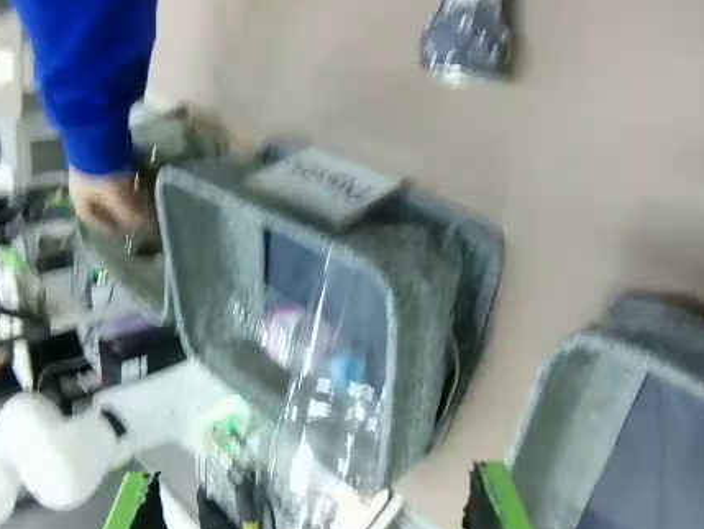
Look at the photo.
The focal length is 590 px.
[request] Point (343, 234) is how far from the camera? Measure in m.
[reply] That's 0.398 m.
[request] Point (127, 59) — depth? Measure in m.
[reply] I'd estimate 0.427 m.
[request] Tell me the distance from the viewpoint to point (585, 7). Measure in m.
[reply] It's about 0.328 m away.
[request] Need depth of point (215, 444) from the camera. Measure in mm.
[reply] Roughly 979 mm from the viewpoint.
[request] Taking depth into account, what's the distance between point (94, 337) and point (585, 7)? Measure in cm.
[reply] They're about 262.1 cm apart.
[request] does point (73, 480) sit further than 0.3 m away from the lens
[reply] Yes.
